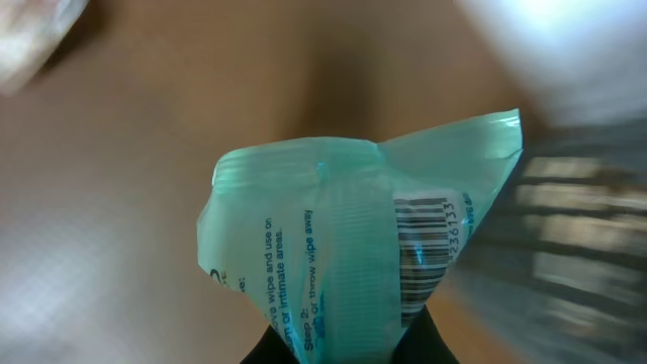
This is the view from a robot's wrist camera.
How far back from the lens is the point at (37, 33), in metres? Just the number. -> 0.206
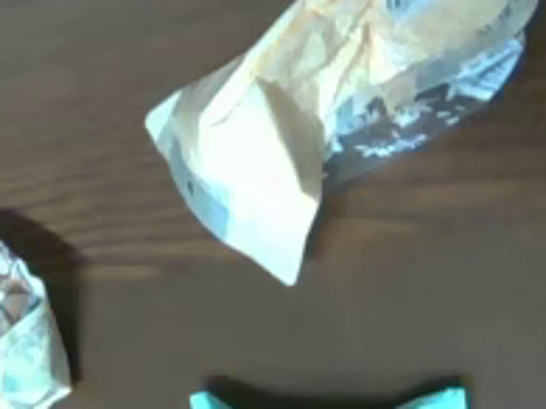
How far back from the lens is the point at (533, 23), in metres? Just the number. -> 0.455
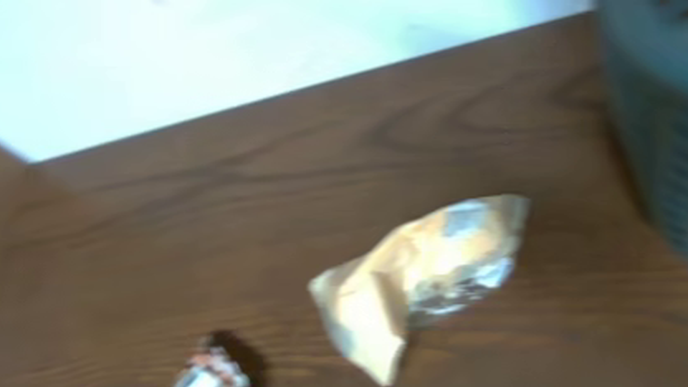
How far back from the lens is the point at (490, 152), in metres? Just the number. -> 0.532
